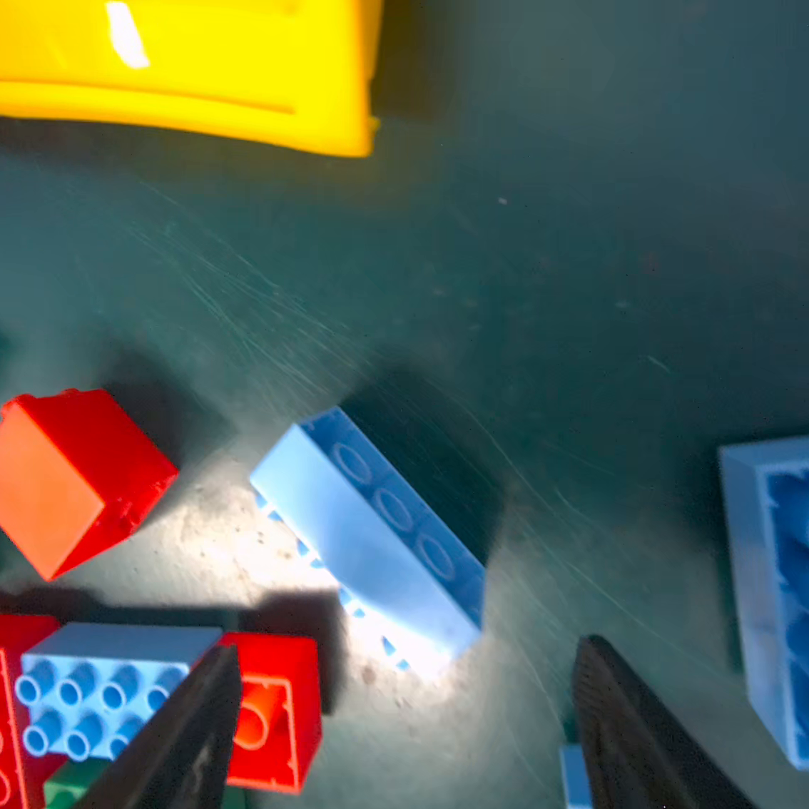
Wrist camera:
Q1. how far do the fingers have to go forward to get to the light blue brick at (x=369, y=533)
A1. Estimated 0.025 metres.

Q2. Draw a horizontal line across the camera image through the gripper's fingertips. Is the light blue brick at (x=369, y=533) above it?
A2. Yes.

